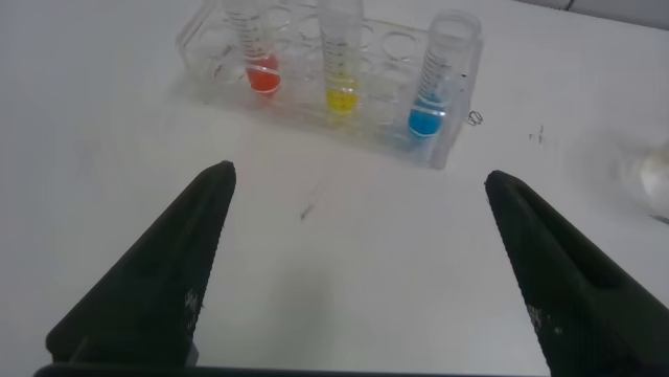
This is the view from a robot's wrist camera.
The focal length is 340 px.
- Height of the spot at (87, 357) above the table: 20cm.
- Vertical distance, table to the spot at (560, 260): 18cm.
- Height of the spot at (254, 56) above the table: 5cm.
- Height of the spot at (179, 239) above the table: 18cm.
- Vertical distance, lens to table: 27cm.
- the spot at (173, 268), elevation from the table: 19cm.
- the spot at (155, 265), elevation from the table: 19cm.
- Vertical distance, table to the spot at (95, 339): 20cm.
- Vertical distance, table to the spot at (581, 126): 0cm.
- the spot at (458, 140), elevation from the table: 0cm.
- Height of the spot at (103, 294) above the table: 19cm.
